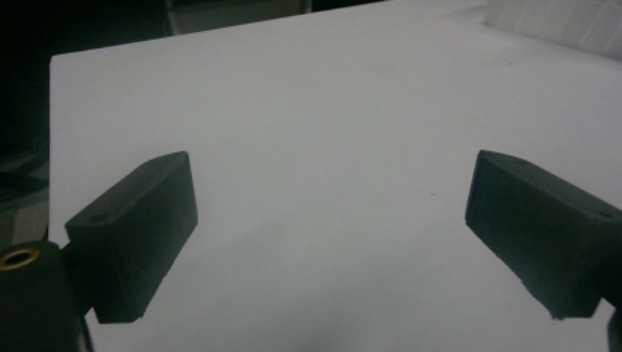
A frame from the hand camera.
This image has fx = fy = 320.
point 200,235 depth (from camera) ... 0.171 m
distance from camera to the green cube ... no green cube in view
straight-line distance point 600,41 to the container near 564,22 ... 0.044 m
